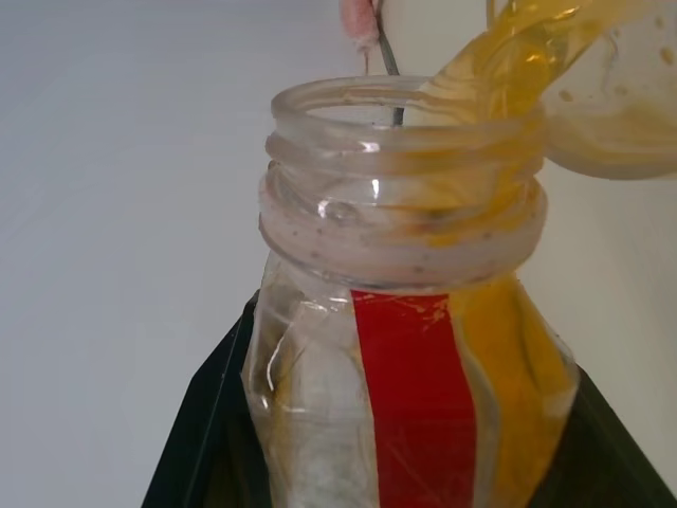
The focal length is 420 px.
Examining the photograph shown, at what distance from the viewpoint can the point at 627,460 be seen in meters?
0.06

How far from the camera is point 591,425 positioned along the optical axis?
67mm

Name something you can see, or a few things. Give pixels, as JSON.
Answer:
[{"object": "bottle", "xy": [413, 370]}]

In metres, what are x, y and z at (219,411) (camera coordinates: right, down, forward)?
(-0.018, 0.024, 0.063)

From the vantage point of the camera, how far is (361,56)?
592 millimetres

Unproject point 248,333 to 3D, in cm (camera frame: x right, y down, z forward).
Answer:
(-1.6, 1.4, 7.5)

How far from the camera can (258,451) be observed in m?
0.07

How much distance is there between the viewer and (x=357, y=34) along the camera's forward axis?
508 mm

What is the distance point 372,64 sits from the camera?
56.6 centimetres

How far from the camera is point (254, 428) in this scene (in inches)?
2.58

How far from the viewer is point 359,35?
50.8 centimetres
